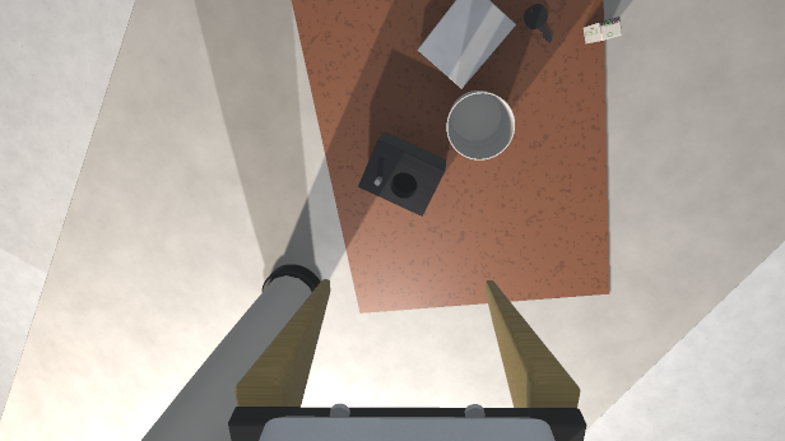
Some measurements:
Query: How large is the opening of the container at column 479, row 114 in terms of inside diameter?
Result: 68 millimeters
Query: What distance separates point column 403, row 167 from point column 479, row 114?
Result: 120 millimeters
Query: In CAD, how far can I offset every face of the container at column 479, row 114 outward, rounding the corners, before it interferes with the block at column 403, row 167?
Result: 33 millimeters
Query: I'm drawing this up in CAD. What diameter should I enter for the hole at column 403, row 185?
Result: 33 millimeters
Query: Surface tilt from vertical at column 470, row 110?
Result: 90°
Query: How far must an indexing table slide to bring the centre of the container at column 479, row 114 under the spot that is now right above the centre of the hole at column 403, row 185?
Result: 115 millimeters
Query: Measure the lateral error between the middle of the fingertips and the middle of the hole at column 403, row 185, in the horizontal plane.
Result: 61 millimeters
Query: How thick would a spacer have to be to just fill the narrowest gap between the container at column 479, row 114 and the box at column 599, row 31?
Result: 116 millimeters
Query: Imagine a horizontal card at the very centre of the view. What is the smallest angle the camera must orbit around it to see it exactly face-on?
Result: 22°
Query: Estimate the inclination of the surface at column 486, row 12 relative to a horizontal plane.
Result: 0°
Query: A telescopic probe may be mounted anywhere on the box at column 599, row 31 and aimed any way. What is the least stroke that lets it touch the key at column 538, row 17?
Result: 36 millimeters
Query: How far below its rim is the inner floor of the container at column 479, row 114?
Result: 95 millimeters
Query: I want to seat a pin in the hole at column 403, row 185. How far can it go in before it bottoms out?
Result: 23 millimeters
